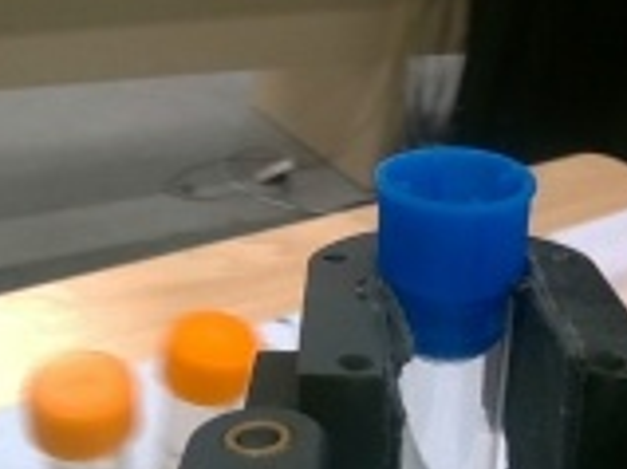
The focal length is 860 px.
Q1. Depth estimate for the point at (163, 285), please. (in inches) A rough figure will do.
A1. The point at (163, 285) lies at roughly 18 in from the camera.

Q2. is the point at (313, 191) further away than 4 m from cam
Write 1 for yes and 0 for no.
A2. 0

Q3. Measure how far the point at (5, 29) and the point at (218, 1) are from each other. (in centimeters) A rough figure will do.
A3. The direct distance between the point at (5, 29) and the point at (218, 1) works out to 39 cm.

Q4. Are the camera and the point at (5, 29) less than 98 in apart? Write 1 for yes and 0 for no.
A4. 1

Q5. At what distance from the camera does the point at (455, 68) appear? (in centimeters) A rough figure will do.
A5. In this image, the depth of the point at (455, 68) is roughly 199 cm.

